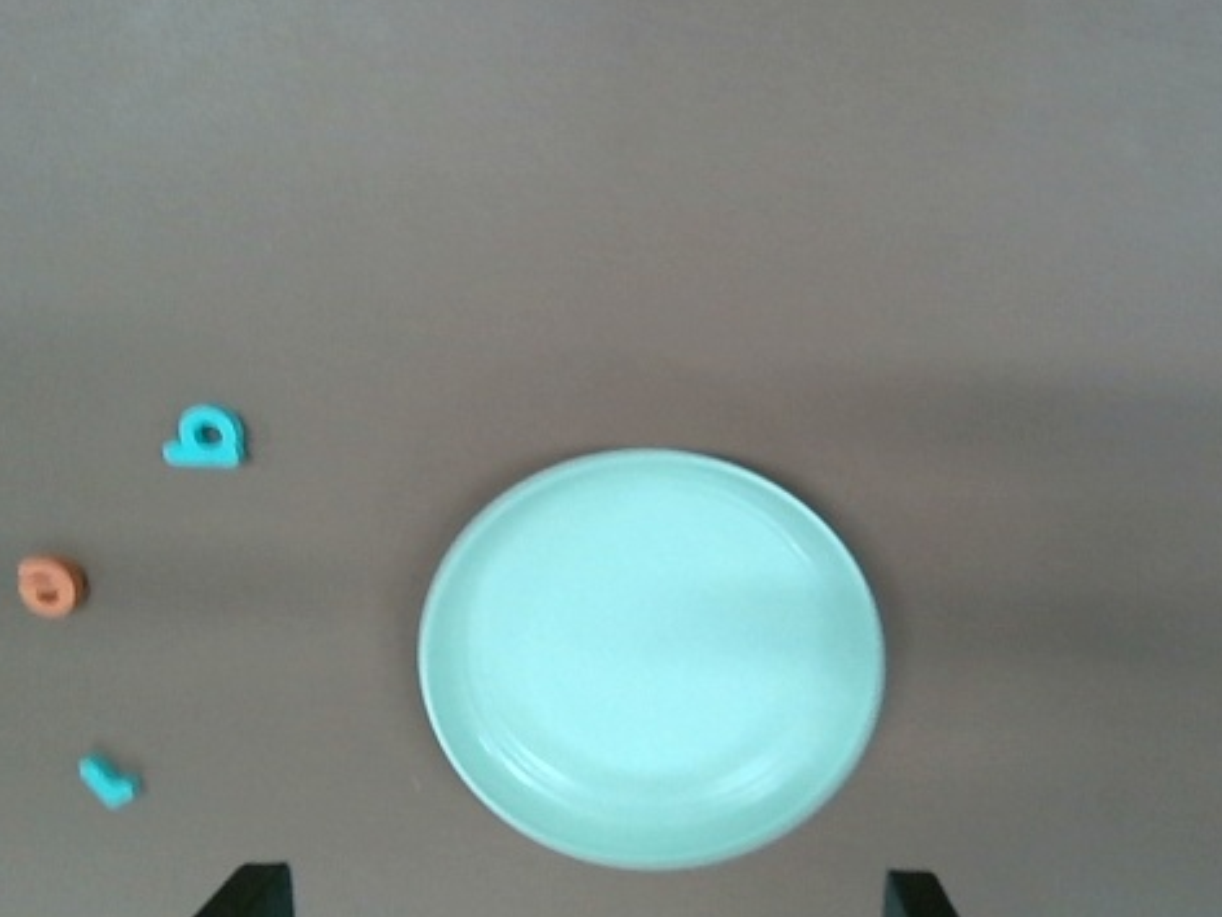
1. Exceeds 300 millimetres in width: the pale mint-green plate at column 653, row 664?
No.
